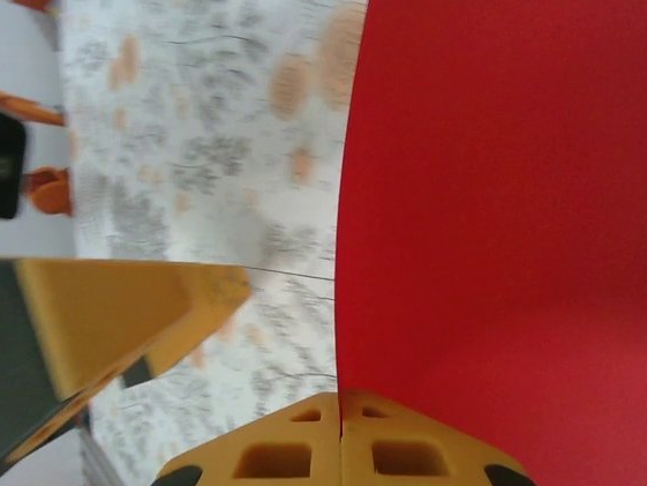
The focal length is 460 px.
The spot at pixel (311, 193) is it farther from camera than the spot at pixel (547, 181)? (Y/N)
Y
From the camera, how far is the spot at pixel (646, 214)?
approximately 0.114m
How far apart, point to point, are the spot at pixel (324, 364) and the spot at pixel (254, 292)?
approximately 0.065m
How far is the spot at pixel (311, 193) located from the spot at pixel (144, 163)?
approximately 0.213m
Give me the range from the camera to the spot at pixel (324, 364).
approximately 0.212m
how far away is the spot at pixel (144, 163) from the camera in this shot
approximately 0.366m
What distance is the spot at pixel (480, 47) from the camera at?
approximately 0.130m
